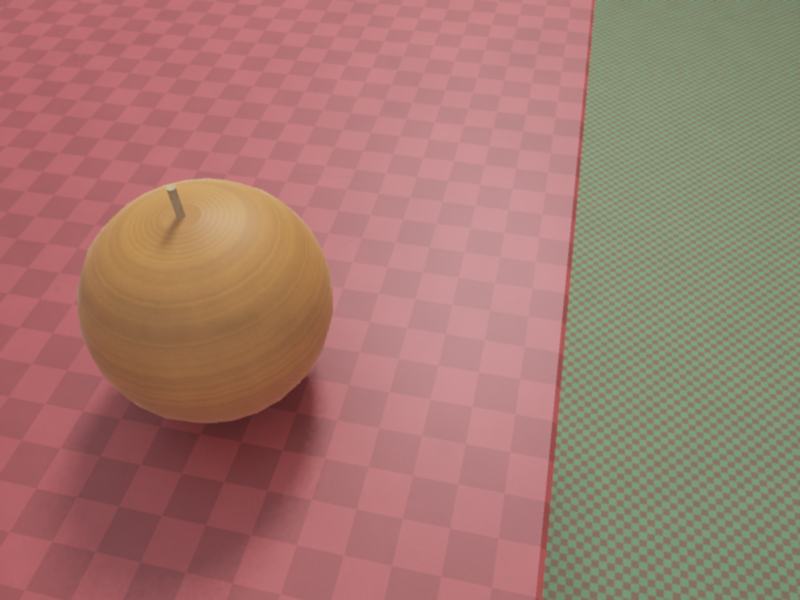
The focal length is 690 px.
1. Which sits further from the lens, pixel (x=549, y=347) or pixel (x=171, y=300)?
pixel (x=549, y=347)
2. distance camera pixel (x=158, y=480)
21.4 centimeters
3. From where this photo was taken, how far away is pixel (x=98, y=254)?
19.0 centimeters
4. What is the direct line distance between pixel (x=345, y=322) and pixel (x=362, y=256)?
3.4 centimeters
